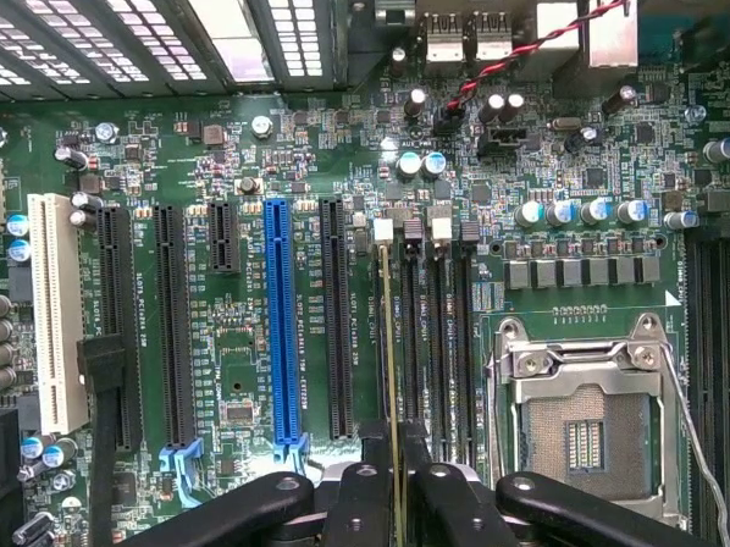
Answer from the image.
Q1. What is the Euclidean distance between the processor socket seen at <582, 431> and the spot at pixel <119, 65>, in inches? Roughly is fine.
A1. 8 in

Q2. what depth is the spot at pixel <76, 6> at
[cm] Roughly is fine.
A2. 12 cm

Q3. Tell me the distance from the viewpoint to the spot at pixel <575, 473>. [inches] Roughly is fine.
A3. 7 in

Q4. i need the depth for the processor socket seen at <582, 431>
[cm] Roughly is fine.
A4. 19 cm

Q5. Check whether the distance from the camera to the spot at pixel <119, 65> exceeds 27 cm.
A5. no

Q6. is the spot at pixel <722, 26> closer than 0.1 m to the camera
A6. no

